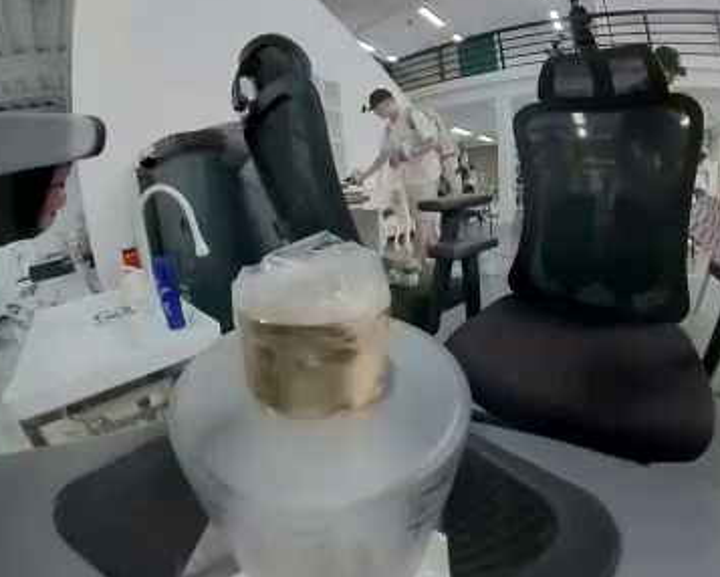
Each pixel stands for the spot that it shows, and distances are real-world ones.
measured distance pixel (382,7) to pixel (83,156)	7.11 m.
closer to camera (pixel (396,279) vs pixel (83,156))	Pixel (83,156).
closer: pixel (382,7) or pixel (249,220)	Pixel (249,220).
